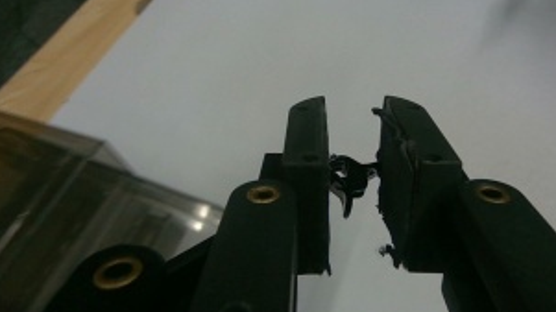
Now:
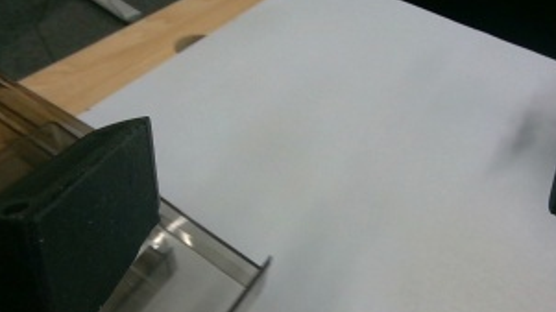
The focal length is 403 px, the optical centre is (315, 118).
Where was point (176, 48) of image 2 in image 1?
[136, 12]
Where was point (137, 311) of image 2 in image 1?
hidden
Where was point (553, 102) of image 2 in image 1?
out of view
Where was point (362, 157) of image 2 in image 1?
[347, 69]
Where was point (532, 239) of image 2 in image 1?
[538, 103]
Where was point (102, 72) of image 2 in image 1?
[72, 59]
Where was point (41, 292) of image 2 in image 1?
on the gripper
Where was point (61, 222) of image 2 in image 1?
on the gripper
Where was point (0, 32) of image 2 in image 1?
out of view
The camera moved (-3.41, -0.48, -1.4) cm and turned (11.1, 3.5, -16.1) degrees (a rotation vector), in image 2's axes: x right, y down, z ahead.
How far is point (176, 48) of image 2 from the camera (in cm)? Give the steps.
In image 1: (136, 12)
Lens distortion: small
With the camera's turn undone = (136, 12) rotated by (-11.1, -3.5, 16.1) degrees = (140, 42)
Parallax in x = 140 - 176 = -36 px
Pixels from centre = 140 - 315 = -175 px
Depth = (focal length * move right - pixels from centre * move ahead) / parallax = (403 * (-3.41) - (-175) * (-1.4)) / (-36) = (-1374.23 - 245) / (-36) = -1619.23 / (-36) = 45.0 cm
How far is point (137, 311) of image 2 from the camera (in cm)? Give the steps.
In image 1: hidden, so can't triangulate
Depth by eye: about 23.4 cm
